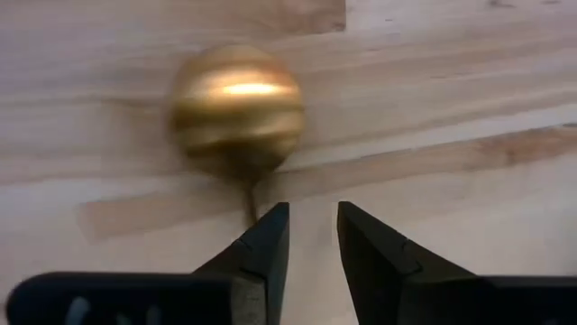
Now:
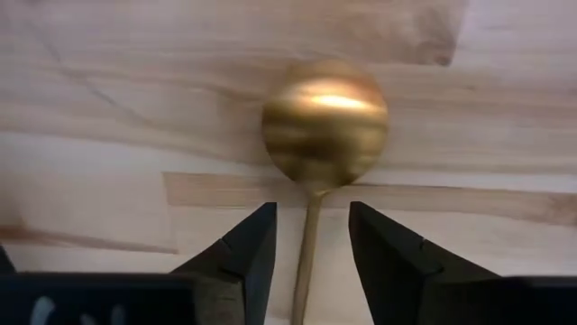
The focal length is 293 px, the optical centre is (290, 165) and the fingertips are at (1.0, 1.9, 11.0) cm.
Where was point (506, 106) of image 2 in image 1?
[412, 62]
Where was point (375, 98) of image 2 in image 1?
[284, 78]
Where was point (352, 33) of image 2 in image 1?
[239, 15]
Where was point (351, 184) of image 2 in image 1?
[279, 171]
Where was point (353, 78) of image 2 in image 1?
[257, 61]
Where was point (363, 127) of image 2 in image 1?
[280, 111]
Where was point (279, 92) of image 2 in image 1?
[183, 90]
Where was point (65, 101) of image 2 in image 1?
out of view
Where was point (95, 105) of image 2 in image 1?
out of view
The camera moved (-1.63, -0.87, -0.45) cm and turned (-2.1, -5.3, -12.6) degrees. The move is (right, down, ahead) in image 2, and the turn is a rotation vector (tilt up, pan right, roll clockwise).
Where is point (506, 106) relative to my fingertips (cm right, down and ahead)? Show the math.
Match in image 1: (412, 62)
Lens distortion: small
Corrected for the turn = (412, 62) rotated by (2.1, 5.3, 12.6) degrees = (469, 79)
Disparity in x = 469 - 506 = -37 px
Pixels from centre = 469 - 290 = 179 px
Depth = (focal length × move right - pixels from centre × move ahead) / disparity = (293 × (-1.63) - 179 × (-0.45)) / (-37) = (-477.59 - (-80.55)) / (-37) = -397.04 / (-37) = 10.7 cm
Right of the camera = (x - centre x) × depth / focal length = (506 - 290) × 10.7 / 293 = 7.9 cm
Down from the camera = (y - centre y) × depth / focal length = (106 - 165) × 10.7 / 293 = -2.2 cm
Offset = (right, down, depth) - fingertips = (7.9, -2.2, 10.7) - (1.0, 1.9, 11.0) = (6.9, -4.1, -0.3) cm
Between the fingers? no
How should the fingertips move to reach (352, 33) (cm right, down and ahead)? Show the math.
Match in image 1: (239, 15)
Lens distortion: small
Corrected for the turn = (239, 15) rotated by (2.1, 5.3, 12.6) degrees = (301, -2)
Disparity in x = 301 - 352 = -51 px
Pixels from centre = 301 - 290 = 11 px
Depth = (focal length × move right - pixels from centre × move ahead) / disparity = (293 × (-1.63) - 11 × (-0.45)) / (-51) = (-477.59 - (-4.95)) / (-51) = -472.64 / (-51) = 9.3 cm
Right of the camera = (x - centre x) × depth / focal length = (352 - 290) × 9.3 / 293 = 2.0 cm
Down from the camera = (y - centre y) × depth / focal length = (33 - 165) × 9.3 / 293 = -4.2 cm
Offset = (right, down, depth) - fingertips = (2.0, -4.2, 9.3) - (1.0, 1.9, 11.0) = (1.0, -6.1, -1.7) cm
Between the fingers? no
